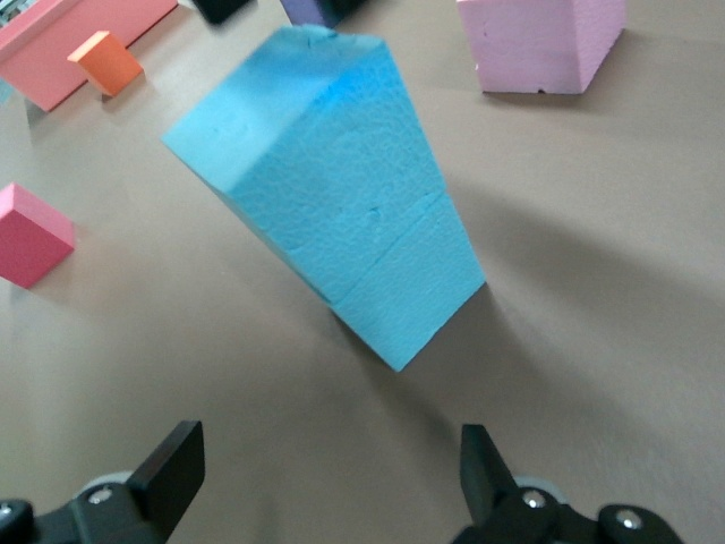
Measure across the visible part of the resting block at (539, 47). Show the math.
True span ≈ 8.0 cm
Opposite edges: (470, 47), (611, 47)
Span in the image = 611 - 470 = 141 px
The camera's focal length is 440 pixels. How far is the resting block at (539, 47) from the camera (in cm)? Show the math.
Depth = focal length * true span / span in the image = 440 * 8.0 / 141 = 25.0 cm
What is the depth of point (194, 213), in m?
0.36
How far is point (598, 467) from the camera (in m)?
0.15
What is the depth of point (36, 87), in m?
0.74
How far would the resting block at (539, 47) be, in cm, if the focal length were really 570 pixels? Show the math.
Depth = focal length * true span / span in the image = 570 * 8.0 / 141 = 32.3 cm
